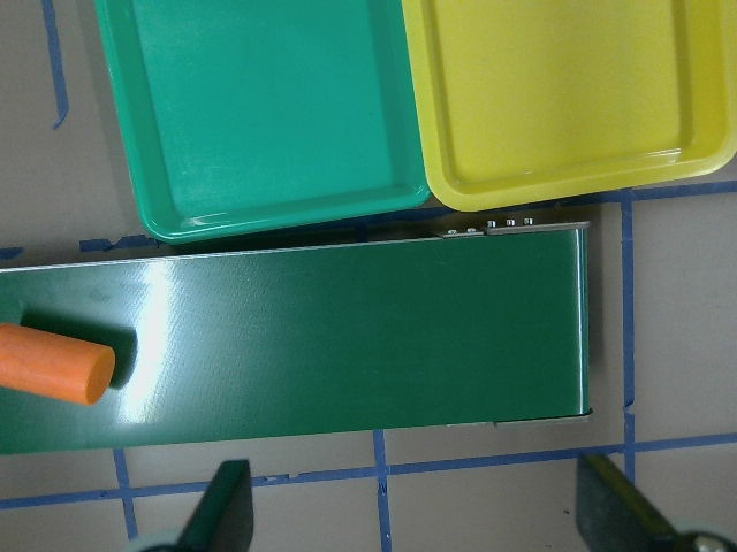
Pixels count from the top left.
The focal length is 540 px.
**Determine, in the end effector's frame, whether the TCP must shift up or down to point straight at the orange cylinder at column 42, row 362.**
down

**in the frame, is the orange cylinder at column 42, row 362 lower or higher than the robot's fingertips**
higher

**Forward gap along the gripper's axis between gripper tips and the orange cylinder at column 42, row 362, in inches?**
~9.2 in

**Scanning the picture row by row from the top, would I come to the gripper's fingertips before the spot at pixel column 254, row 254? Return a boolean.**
false

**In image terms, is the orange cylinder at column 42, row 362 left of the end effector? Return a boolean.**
true

